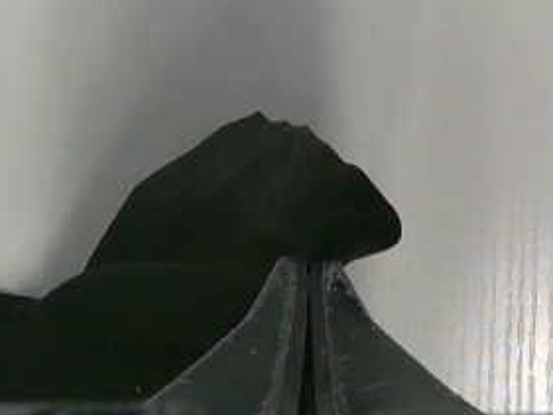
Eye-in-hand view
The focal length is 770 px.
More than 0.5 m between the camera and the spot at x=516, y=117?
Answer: No.
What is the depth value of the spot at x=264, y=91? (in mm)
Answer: Approximately 295 mm.
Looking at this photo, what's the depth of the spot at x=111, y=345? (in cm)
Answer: Approximately 31 cm.
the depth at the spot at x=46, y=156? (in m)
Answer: Approximately 0.31 m.
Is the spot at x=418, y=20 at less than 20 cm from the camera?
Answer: No.
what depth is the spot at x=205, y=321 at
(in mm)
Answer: Approximately 311 mm.
